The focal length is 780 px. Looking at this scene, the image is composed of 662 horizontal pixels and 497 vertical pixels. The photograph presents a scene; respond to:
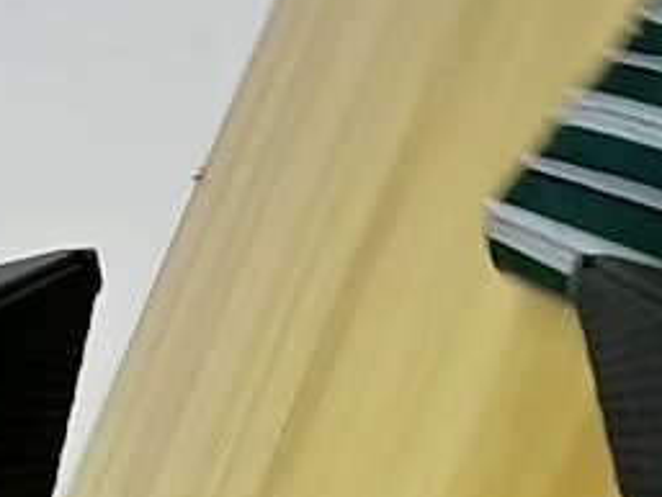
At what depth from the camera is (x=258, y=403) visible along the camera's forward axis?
0.406 metres

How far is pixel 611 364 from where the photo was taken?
9.1 centimetres

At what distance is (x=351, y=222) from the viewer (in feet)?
1.263

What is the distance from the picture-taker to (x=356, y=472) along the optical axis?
0.291 meters

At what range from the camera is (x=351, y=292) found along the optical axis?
13.98 inches

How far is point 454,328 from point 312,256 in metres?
0.157

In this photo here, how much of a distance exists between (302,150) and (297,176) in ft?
0.065

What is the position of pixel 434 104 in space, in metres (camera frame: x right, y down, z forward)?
(0.047, -0.066, 0.353)

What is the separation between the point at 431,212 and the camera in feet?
1.041

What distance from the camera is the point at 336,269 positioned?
1.249ft

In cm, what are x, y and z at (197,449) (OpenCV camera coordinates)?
(-7.9, 11.7, 46.4)

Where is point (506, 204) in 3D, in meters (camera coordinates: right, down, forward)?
(0.058, -0.015, 0.260)

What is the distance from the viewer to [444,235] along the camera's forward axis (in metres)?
0.298

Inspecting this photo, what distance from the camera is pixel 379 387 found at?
0.987 feet
